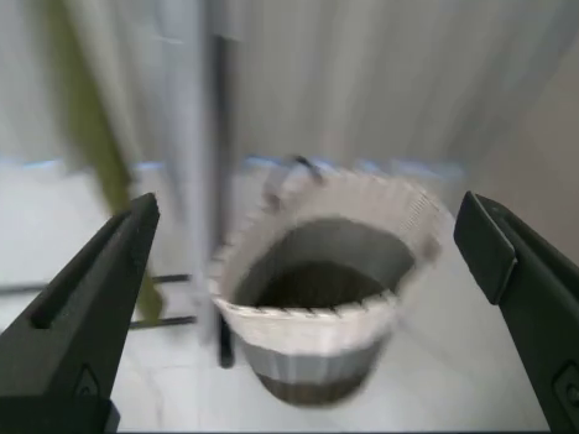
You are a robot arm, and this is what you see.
Prompt: Can you estimate how far pixel (564, 82) is from pixel (448, 376) (m)? Leave out the unit.
Response: 0.906

Prompt: Can you estimate how far pixel (282, 22) is from pixel (443, 301) (m)? Leave out the unit.
Response: 1.007

Prompt: Can you estimate how far pixel (132, 79) is from pixel (424, 408) (m)? Leave out the unit.
Response: 1.310

Prompt: Find how much deeper pixel (282, 22) is than pixel (424, 408) in this image. Report lengths in m. Leave out the unit.
Response: 0.166

Prompt: What's the camera depth reading for pixel (564, 82) (m)? Leave out the unit.
Response: 1.155

